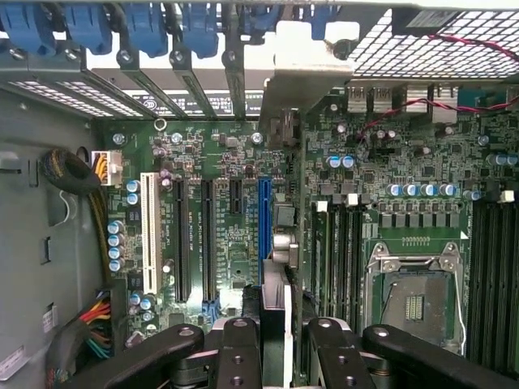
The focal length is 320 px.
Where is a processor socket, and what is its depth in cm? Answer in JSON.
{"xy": [414, 304], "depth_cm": 24.4}
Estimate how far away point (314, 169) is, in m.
0.236
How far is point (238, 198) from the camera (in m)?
0.227
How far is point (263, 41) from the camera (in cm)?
12.3
